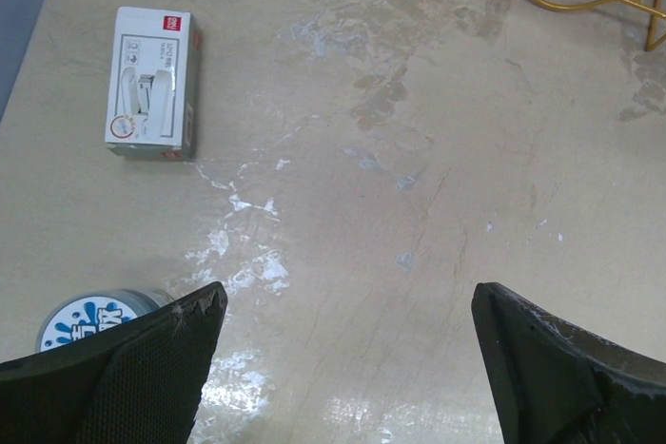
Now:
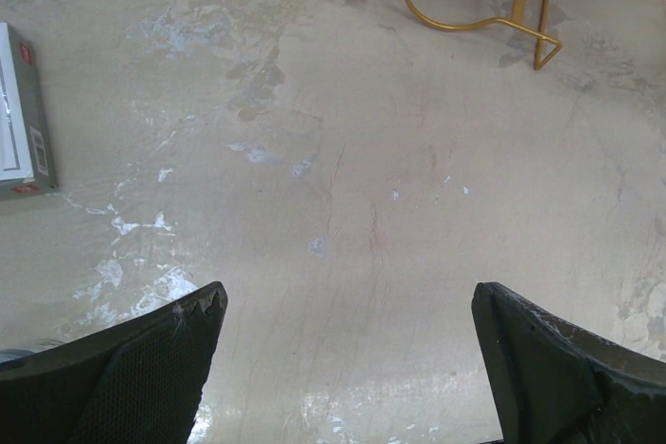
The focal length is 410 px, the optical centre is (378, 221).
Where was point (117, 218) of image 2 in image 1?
[235, 195]
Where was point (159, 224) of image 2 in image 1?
[268, 208]
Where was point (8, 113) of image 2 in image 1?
[174, 88]
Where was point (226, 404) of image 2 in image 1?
[290, 388]
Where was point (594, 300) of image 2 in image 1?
out of view
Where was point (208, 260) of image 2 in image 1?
[303, 250]
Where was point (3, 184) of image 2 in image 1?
[156, 148]
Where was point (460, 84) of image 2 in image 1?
[575, 130]
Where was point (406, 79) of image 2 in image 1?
[522, 116]
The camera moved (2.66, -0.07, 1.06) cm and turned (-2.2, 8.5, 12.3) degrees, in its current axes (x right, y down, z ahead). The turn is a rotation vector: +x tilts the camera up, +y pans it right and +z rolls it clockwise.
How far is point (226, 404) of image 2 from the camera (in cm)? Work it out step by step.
Match in image 1: (290, 388)
Lens distortion: small
With the camera's turn undone = (290, 388) rotated by (2.2, -8.5, -12.3) degrees = (264, 397)
Shift in x = 264 - 226 = 38 px
Pixels from centre = 264 - 378 = -114 px
Depth = (focal length · move right - pixels from centre · move ahead) / shift = (410 · 2.66 - (-114) · 1.06) / 38 = (1090.6 - (-120.84)) / 38 = 1211.44 / 38 = 31.9 cm
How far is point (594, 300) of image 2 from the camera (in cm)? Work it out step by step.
Match in image 1: out of view, so can't triangulate
Depth ≈ 41.7 cm
